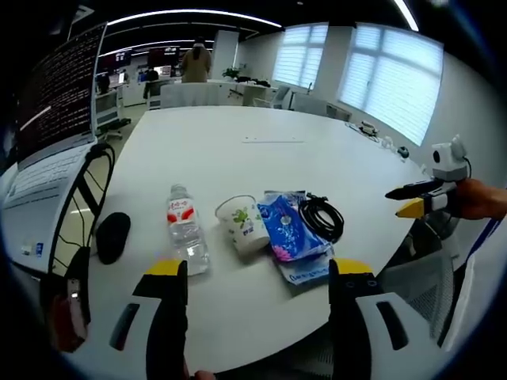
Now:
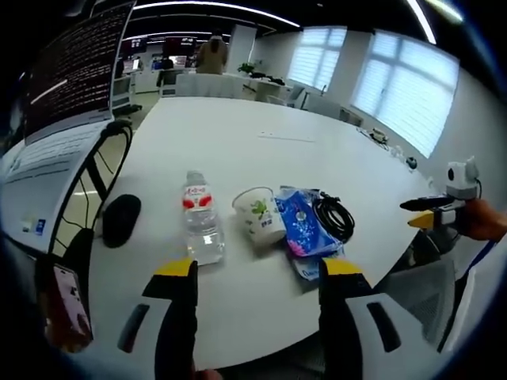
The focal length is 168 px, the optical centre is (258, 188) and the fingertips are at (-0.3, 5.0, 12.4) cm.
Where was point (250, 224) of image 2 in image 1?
[233, 233]
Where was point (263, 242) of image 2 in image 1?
[246, 250]
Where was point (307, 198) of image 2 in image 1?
[293, 201]
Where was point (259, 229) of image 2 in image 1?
[241, 238]
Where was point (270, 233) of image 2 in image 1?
[252, 241]
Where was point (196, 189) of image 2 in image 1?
[178, 203]
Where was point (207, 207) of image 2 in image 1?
[189, 220]
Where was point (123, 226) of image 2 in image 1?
[115, 242]
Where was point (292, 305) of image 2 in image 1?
[281, 309]
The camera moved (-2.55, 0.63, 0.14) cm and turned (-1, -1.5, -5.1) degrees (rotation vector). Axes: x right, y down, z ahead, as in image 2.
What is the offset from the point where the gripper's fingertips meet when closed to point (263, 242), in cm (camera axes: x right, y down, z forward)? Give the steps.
Match in image 1: (246, 250)
Lens distortion: small
Corrected for the turn = (246, 250) rotated by (1, 1.5, 5.1) degrees = (245, 245)
Disparity in x = 245 − 263 = -18 px
Pixels from centre = 245 − 258 = -13 px
Depth = (focal length × move right − pixels from centre × move ahead) ÷ disparity = (168 × (-2.55) − (-13) × 0.14) ÷ (-18) = (-428.4 − (-1.82)) ÷ (-18) = -426.58 ÷ (-18) = 23.7 cm
Right of the camera ≈ 0.7 cm
Down from the camera ≈ 7.9 cm
From the fingertips = (right, down, depth) − fingertips = (0.7, 7.9, 23.7) − (-0.3, 5.0, 12.4) = (1.0, 2.9, 11.3) cm
Between the fingers? no
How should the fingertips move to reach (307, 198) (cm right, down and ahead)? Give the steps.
Match in image 1: (293, 201)
Lens distortion: too large to triangulate
Depth by eye ≈ 35.6 cm
Right of the camera ≈ 10.8 cm
Down from the camera ≈ 2.1 cm
From the fingertips = (right, down, depth) − fingertips = (10.8, 2.1, 35.6) − (-0.3, 5.0, 12.4) = (11.1, -2.9, 23.2) cm
Between the fingers? no
